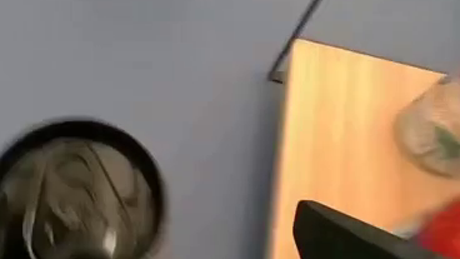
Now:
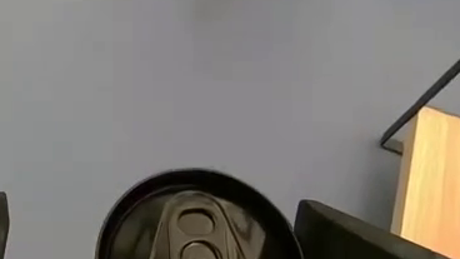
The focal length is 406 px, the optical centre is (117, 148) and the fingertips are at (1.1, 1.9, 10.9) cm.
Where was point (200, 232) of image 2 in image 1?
[76, 176]
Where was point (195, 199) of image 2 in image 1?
[70, 148]
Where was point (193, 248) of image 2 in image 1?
[70, 192]
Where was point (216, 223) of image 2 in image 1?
[90, 166]
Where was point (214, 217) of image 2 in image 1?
[87, 161]
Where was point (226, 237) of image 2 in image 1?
[99, 177]
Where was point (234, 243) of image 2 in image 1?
[106, 181]
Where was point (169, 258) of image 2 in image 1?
[50, 204]
